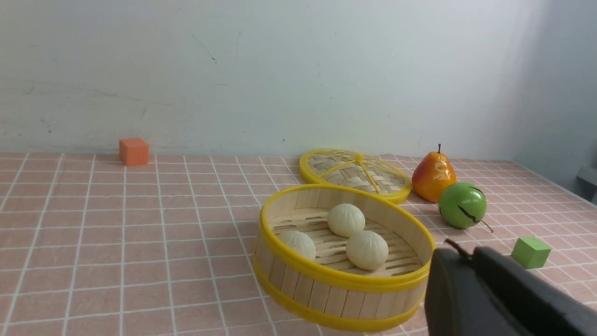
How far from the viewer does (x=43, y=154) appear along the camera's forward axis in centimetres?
70.6

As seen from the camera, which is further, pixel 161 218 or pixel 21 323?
pixel 161 218

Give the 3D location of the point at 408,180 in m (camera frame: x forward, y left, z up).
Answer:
(0.846, -0.215, -0.015)

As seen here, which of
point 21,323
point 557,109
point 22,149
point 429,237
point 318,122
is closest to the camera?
point 21,323

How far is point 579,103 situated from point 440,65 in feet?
1.668

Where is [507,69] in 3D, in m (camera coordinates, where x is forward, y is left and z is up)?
(1.039, -0.505, 0.254)

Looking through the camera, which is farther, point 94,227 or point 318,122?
point 318,122

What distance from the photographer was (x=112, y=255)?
1.649ft

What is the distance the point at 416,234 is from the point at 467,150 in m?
0.635

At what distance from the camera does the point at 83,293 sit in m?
0.438

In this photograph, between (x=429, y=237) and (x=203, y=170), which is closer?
(x=429, y=237)

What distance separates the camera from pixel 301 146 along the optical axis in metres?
0.911

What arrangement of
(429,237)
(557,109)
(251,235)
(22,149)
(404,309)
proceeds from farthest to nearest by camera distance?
(557,109), (22,149), (251,235), (429,237), (404,309)

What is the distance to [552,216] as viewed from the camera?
891 mm

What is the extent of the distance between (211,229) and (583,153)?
3.955ft

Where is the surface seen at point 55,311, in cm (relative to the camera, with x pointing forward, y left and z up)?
(41.1, 23.8, -13.4)

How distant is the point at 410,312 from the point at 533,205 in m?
0.597

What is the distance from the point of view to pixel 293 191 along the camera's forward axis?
1.985 feet

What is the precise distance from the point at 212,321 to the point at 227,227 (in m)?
0.183

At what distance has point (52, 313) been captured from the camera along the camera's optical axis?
0.408 m

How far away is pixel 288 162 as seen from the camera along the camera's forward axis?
2.922ft

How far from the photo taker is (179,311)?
1.452ft

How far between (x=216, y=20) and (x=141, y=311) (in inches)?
19.89
